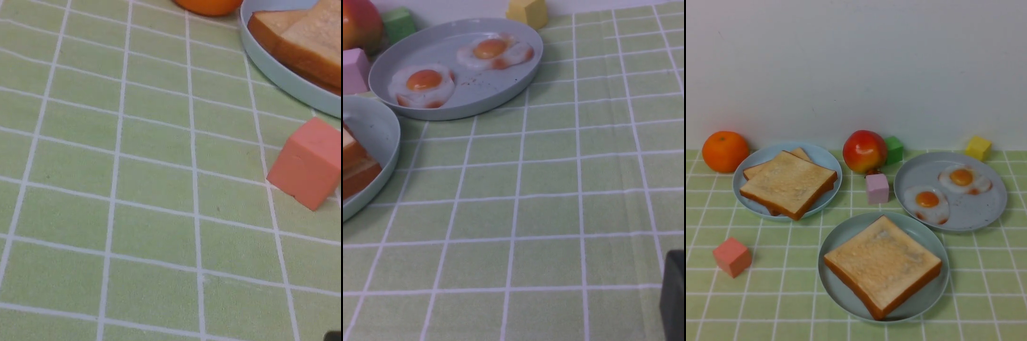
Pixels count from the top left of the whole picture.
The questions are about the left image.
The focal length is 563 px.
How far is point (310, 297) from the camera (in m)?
0.278
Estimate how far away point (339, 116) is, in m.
0.404
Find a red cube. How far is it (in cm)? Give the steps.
Position in the image: (314, 163)
Edge pixels: (291, 195), (335, 129)
Apparent size = sqrt((335 - 291)^2 + (195 - 129)^2) = 79 px
Actual size: about 4.5 cm
Depth = focal length * actual size / apparent size = 563 * 4.5 / 79 = 32.1 cm
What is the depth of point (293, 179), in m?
0.328
